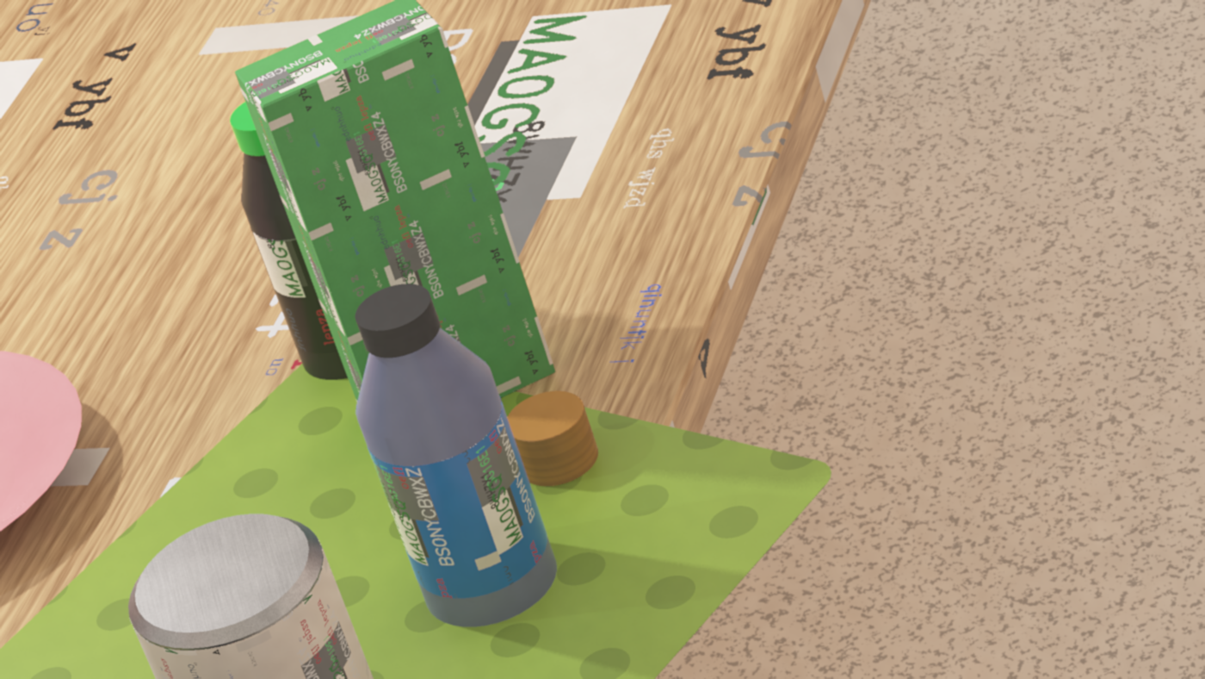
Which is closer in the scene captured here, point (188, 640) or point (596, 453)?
point (188, 640)

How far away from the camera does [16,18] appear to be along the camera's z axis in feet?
6.378

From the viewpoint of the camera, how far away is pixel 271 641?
4.110 ft

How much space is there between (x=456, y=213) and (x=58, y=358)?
0.266 m

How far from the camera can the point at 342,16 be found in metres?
1.845

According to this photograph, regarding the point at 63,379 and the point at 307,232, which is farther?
the point at 63,379

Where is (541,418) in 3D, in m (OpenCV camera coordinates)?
(-0.025, 0.033, 1.455)

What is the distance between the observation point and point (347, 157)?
1.436 metres

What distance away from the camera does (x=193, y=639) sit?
4.102ft

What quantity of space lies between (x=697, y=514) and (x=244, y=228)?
0.371 meters

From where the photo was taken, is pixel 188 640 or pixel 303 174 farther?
pixel 303 174

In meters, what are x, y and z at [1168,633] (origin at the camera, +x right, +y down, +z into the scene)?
(0.359, 0.186, 2.230)

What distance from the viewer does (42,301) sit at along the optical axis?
5.535ft

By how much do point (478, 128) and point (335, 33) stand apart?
0.273 meters

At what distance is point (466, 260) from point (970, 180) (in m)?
1.283

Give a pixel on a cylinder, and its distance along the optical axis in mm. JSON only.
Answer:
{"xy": [553, 438], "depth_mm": 1443}

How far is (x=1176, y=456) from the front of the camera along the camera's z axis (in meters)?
2.373

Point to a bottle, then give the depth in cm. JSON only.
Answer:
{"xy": [448, 464], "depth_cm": 134.8}

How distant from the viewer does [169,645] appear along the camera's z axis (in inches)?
49.38
